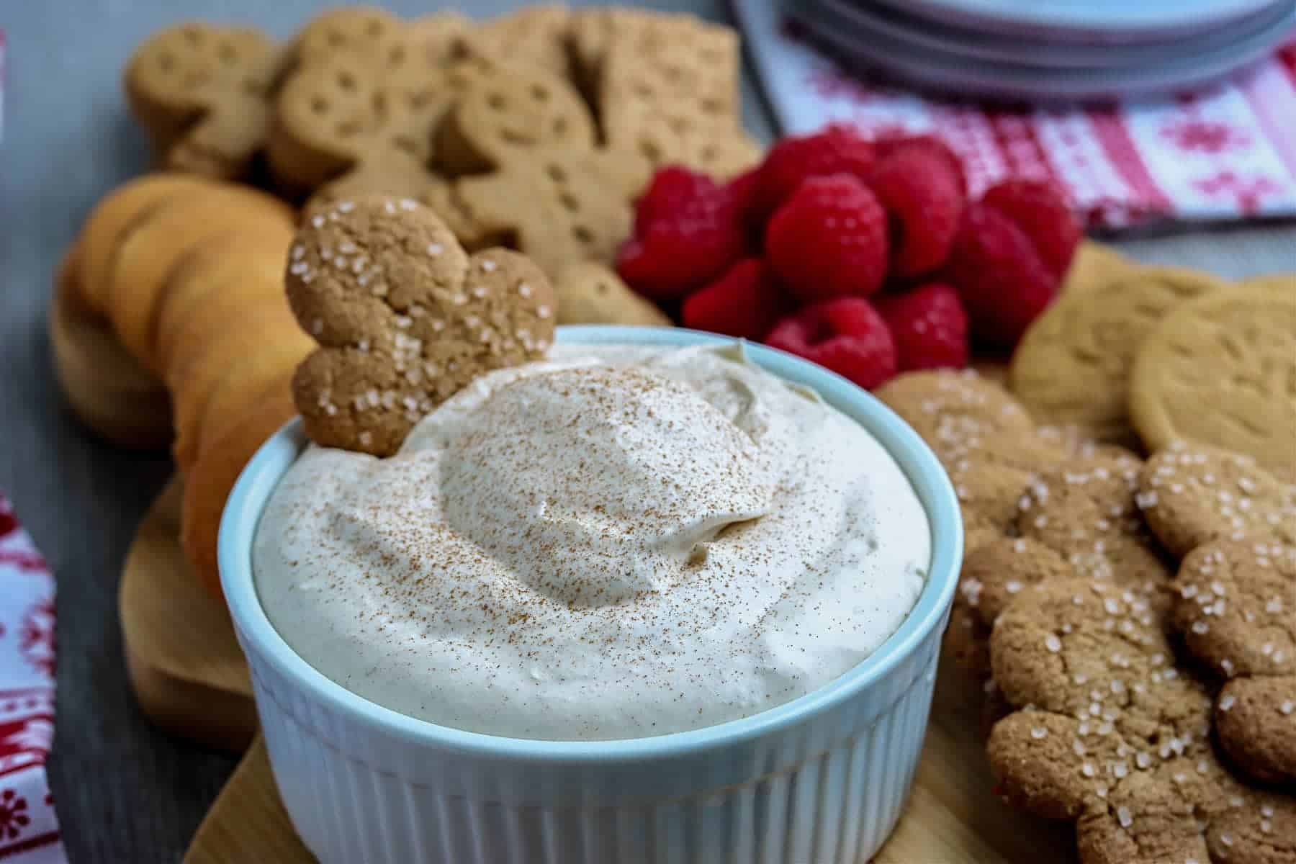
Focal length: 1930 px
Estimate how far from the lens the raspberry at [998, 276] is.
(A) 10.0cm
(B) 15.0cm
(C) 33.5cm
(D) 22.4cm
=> C
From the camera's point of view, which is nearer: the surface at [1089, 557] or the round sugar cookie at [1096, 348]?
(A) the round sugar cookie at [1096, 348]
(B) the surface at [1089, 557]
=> B
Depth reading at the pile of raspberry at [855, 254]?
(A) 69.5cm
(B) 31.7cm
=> B
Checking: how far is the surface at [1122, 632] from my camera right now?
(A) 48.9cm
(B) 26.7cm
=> B
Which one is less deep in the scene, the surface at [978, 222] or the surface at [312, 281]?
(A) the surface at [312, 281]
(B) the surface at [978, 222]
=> A
